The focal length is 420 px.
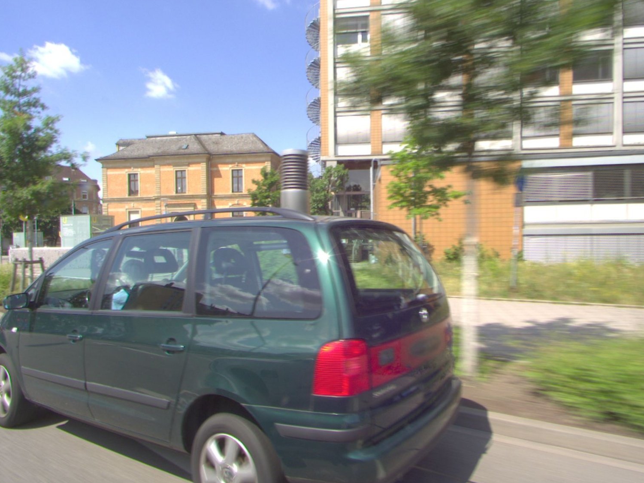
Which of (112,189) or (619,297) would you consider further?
(112,189)

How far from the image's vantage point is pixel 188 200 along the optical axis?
47.0 meters

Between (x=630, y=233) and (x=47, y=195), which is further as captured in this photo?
(x=630, y=233)

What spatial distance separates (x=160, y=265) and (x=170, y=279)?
0.41 ft

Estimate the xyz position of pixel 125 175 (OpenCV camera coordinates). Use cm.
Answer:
(-2214, -716, 4938)

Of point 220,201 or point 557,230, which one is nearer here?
point 557,230

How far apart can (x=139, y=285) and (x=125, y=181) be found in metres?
51.5

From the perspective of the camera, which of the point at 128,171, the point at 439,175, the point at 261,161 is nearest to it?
the point at 439,175

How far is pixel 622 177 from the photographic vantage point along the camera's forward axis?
1748 cm

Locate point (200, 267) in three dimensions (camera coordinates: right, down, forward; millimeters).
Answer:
(-884, 184, 3143)

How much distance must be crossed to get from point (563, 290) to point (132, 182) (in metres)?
49.1

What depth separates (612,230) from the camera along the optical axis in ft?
57.4

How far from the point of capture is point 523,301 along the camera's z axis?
9191 mm

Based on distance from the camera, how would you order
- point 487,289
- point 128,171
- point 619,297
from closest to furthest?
point 619,297 < point 487,289 < point 128,171

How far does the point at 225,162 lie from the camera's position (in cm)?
4689

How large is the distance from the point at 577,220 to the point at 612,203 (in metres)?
1.54

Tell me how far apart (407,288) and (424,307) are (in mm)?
1166

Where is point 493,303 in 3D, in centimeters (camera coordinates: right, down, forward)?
(391, 135, 935)

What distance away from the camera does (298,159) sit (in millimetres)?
13682

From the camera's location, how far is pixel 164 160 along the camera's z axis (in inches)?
1872

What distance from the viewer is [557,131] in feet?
14.5

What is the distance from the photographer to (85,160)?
36.8 ft

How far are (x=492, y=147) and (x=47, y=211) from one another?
1162 centimetres
